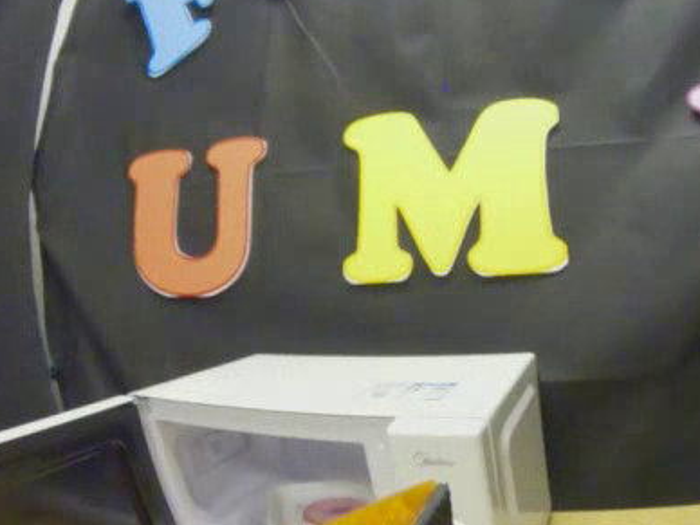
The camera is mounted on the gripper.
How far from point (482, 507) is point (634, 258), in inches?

18.7 inches

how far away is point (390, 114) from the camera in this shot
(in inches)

35.3 inches

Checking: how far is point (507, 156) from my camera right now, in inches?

32.1 inches

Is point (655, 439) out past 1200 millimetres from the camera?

no

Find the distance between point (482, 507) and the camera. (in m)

0.417 metres

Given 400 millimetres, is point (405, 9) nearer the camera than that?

no

